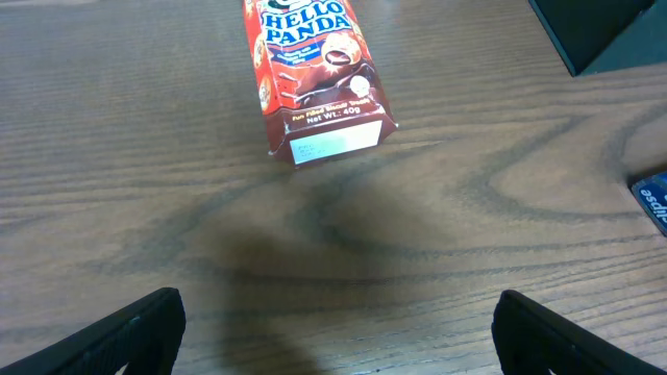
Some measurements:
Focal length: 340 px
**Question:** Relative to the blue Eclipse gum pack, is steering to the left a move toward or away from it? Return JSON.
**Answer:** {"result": "away from"}

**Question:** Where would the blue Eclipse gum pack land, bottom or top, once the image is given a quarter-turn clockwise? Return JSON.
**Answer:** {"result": "bottom"}

